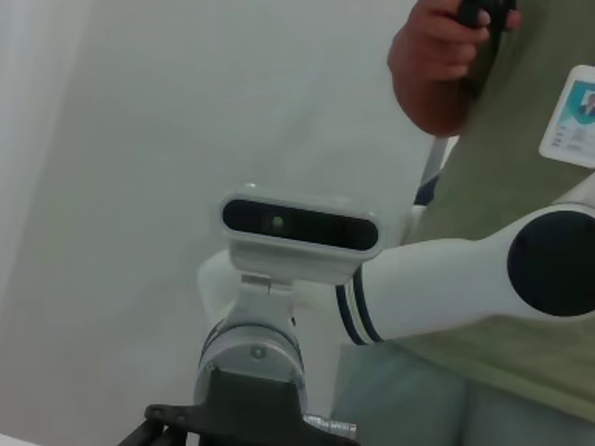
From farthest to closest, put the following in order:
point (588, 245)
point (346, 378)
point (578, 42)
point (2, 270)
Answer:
point (2, 270)
point (346, 378)
point (578, 42)
point (588, 245)

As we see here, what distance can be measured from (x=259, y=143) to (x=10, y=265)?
1.580ft

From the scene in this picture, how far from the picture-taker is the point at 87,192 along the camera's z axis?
1.618 meters

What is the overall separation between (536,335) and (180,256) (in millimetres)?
855

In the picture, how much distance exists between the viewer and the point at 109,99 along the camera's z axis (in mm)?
1621

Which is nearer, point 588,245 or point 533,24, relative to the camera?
point 588,245

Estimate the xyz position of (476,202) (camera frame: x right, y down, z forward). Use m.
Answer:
(0.176, -0.021, 0.959)

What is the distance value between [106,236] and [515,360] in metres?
0.898

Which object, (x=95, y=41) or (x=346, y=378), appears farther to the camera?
(x=95, y=41)

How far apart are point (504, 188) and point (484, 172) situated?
0.031 m

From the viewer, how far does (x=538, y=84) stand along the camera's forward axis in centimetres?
92.0

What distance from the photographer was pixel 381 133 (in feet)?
5.549

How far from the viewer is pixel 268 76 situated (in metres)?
1.660

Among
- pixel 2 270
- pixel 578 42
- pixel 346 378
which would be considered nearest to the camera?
pixel 578 42

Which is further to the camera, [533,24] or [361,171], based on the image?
[361,171]

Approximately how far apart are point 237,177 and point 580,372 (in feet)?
2.901

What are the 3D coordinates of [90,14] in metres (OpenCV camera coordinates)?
(-0.354, -0.358, 1.605)

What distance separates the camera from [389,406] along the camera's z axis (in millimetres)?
1014

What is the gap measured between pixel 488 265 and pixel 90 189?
109.0cm

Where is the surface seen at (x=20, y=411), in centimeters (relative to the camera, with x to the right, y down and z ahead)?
(-48.4, 33.1, 162.1)

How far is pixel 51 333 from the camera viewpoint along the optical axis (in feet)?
5.309

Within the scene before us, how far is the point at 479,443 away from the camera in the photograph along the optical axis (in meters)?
0.947

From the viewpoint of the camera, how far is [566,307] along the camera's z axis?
629 millimetres
